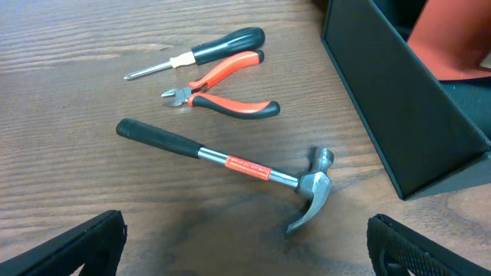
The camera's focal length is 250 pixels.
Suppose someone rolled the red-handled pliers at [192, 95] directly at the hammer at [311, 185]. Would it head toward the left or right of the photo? right
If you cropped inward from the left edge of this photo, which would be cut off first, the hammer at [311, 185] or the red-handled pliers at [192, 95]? the red-handled pliers
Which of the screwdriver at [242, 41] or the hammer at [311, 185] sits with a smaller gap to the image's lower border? the hammer
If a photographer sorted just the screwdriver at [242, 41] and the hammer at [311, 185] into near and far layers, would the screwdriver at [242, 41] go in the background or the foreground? the background
